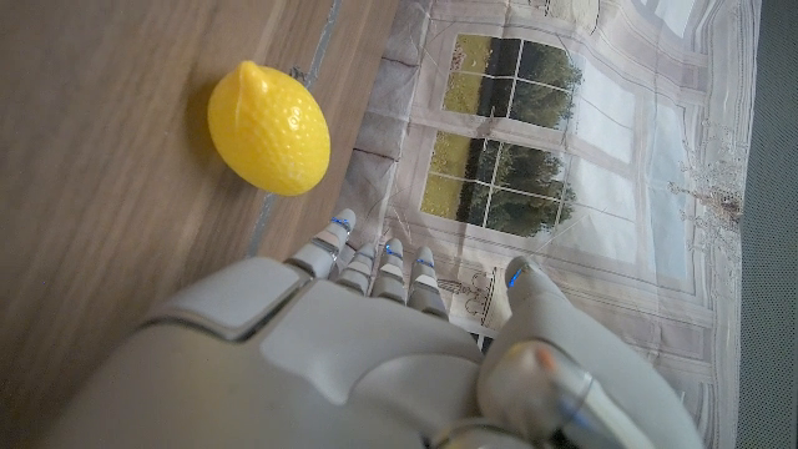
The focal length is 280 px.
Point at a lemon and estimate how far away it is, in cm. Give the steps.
Pixel: (269, 127)
Opposite edges: (231, 169), (309, 91)
Apparent size = sqrt((309 - 231)**2 + (169 - 91)**2) = 110 px
True size ~ 5.5 cm
Distance = focal length * true size / apparent size = 280 * 5.5 / 110 = 14.0 cm
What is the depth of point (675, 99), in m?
0.601
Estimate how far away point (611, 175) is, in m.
0.522
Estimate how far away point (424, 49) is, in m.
0.543
